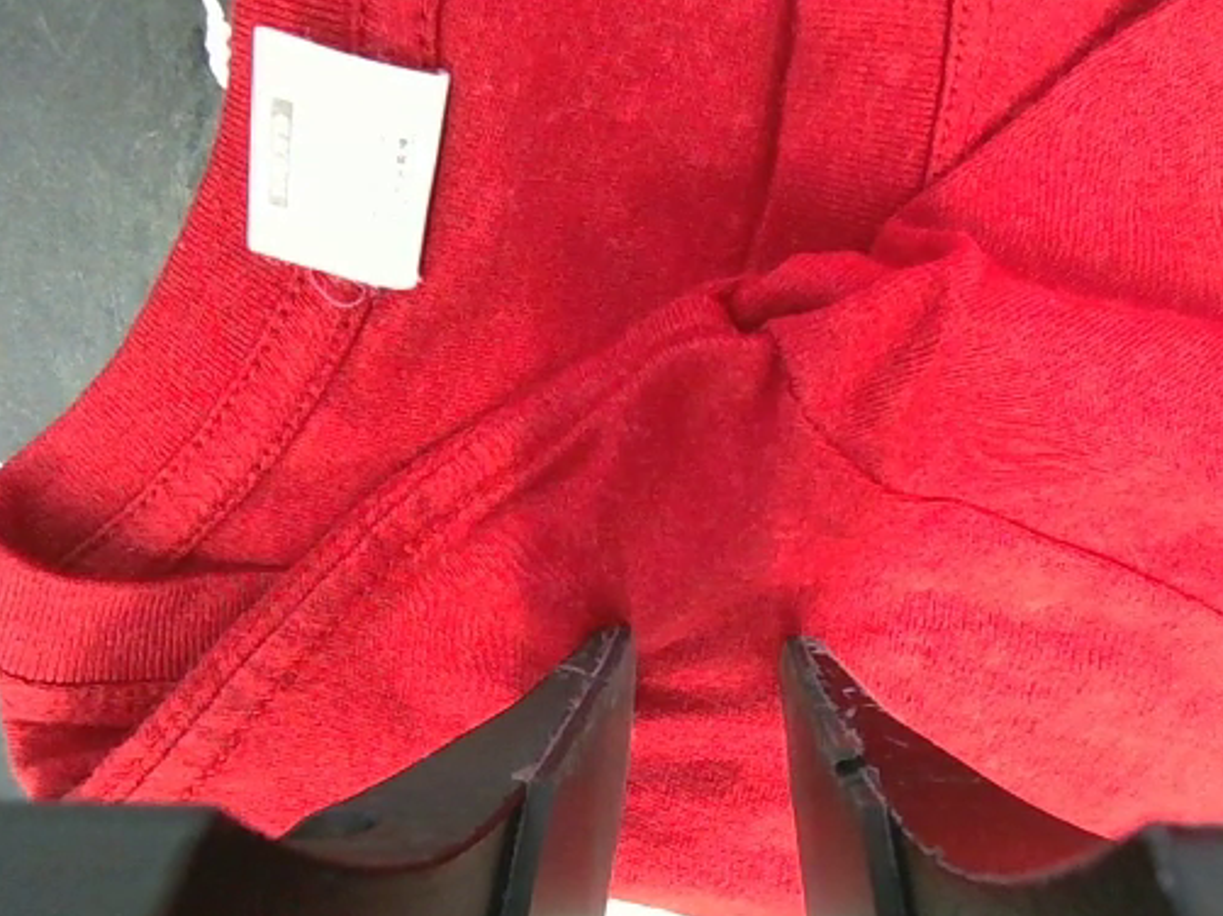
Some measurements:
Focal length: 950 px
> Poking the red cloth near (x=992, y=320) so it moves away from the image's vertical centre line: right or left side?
left
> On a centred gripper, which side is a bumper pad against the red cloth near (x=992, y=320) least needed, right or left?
left
